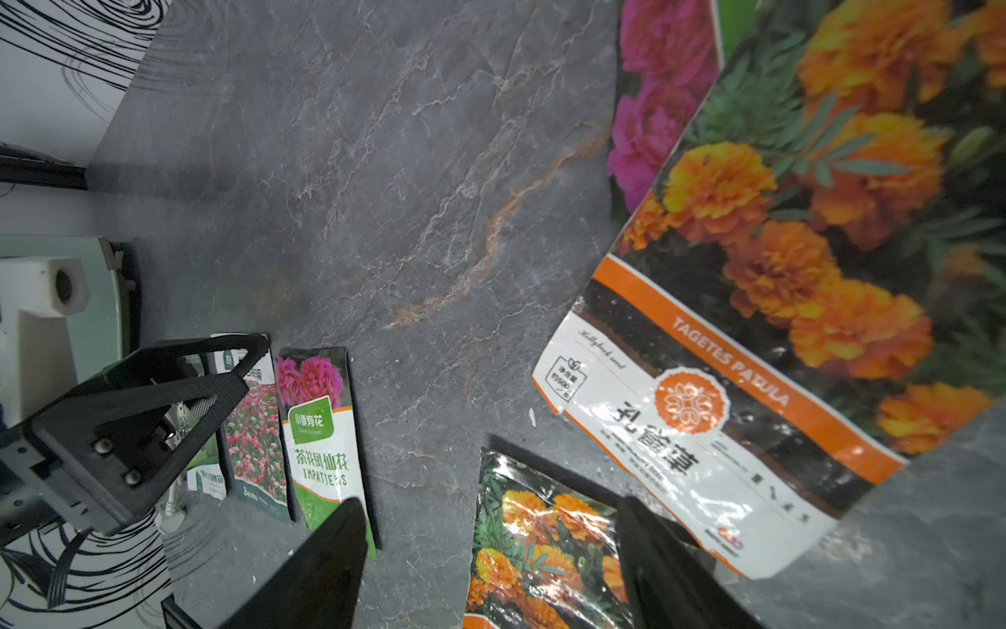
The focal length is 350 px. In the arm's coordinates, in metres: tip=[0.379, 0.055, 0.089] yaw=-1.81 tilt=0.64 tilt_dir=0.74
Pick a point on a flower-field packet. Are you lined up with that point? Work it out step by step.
Flower-field packet: at (773, 350)
Where the gripper would land if it went straight down: (583, 415)
Offset right in the picture ≈ 0.064 m
Offset up in the picture ≈ 0.037 m
Picture right, in the arm's axes = (cos(yaw), sin(yaw)) = (cos(-1.81), sin(-1.81)) = (-0.237, -0.972)
Picture up, in the arm's axes = (-sin(yaw), cos(yaw)) = (0.972, -0.237)
Move = offset right * picture right + offset up * picture up = 0.064 * (-0.237, -0.972) + 0.037 * (0.972, -0.237) = (0.021, -0.071) m
New position = tip + move = (0.379, 0.055) + (0.021, -0.071) = (0.400, -0.016) m
Length of the move = sqrt(0.021^2 + (-0.071)^2) = 0.074 m
Lined up (within 0.02 m)? 0.074 >= 0.02, so no
